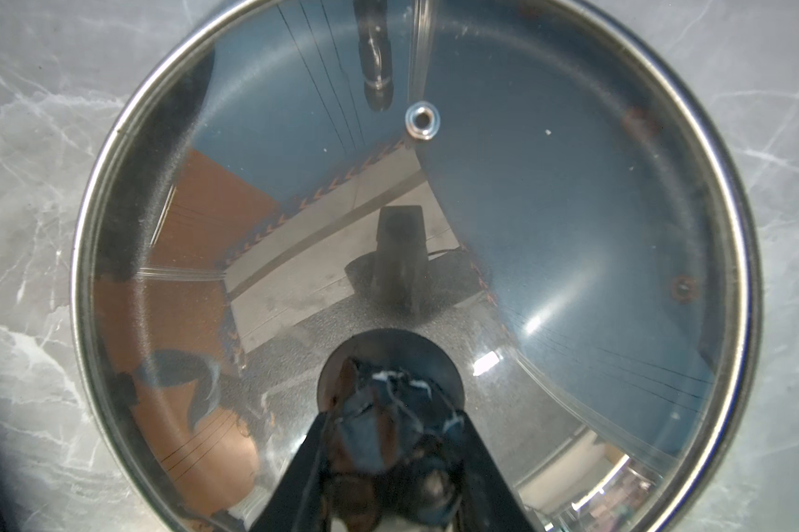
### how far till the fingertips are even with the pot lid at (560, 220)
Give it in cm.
Looks like 5.1 centimetres.

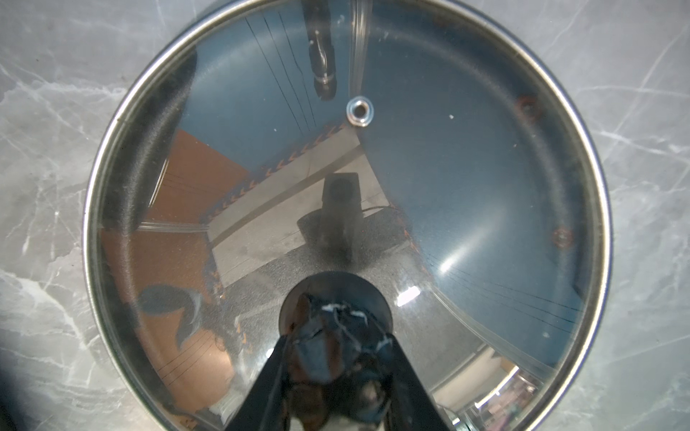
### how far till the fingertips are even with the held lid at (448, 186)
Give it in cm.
Looks like 5.1 centimetres.

